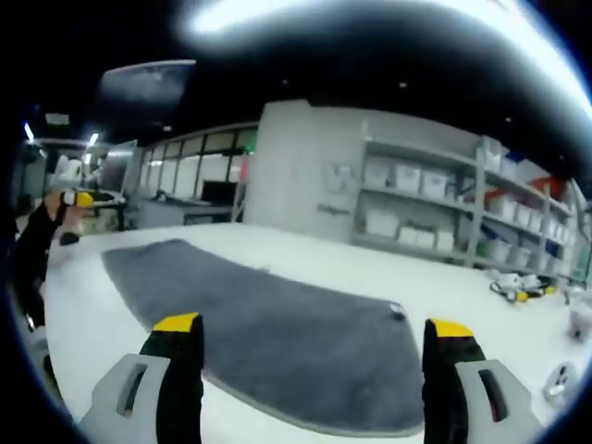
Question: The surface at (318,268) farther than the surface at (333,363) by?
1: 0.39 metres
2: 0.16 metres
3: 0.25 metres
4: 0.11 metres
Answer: 1

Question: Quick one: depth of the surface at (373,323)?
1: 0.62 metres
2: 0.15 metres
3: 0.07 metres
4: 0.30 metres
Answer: 4

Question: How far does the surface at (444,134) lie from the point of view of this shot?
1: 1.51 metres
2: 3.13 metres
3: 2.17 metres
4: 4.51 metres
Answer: 3

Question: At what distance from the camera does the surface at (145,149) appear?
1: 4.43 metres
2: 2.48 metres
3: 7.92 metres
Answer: 1

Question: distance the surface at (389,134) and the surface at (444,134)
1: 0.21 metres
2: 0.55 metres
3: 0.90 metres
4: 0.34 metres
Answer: 3

